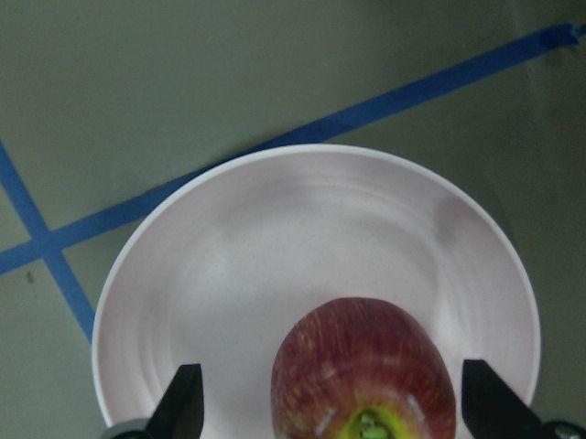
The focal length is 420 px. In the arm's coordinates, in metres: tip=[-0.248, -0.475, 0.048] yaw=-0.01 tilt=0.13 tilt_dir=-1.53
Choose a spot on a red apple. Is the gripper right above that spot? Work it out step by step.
Red apple: pixel (359, 369)
Going straight down, the gripper lands at: (328, 372)
Gap right in the picture ≈ 0.010 m
Gap up in the picture ≈ 0.010 m
Picture right, in the arm's axes = (cos(yaw), sin(yaw)) = (cos(-0.01), sin(-0.01)) = (1.000, -0.010)
Picture up, in the arm's axes = (-sin(yaw), cos(yaw)) = (0.010, 1.000)
Move = gap right × picture right + gap up × picture up = 0.010 × (1.000, -0.010) + 0.010 × (0.010, 1.000) = (0.010, 0.010) m
Goal = tip + move = (-0.248, -0.475) + (0.010, 0.010) = (-0.238, -0.465) m
Distance to move = √(0.010² + 0.010²) = 0.014 m
Lined up (within 0.02 m)? 0.014 < 0.02, so yes
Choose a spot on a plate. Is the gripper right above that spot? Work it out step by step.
Plate: pixel (287, 229)
Going straight down, the gripper lands at: (328, 372)
Gap right in the picture ≈ -0.014 m
Gap up in the picture ≈ 0.044 m
Picture right, in the arm's axes = (cos(yaw), sin(yaw)) = (cos(-0.01), sin(-0.01)) = (1.000, -0.010)
Picture up, in the arm's axes = (-sin(yaw), cos(yaw)) = (0.010, 1.000)
Move = gap right × picture right + gap up × picture up = -0.014 × (1.000, -0.010) + 0.044 × (0.010, 1.000) = (-0.014, 0.044) m
Goal = tip + move = (-0.248, -0.475) + (-0.014, 0.044) = (-0.262, -0.431) m
Distance to move = √((-0.014)² + 0.044²) = 0.046 m
Lined up (within 0.02 m)? 0.046 ≥ 0.02, so no
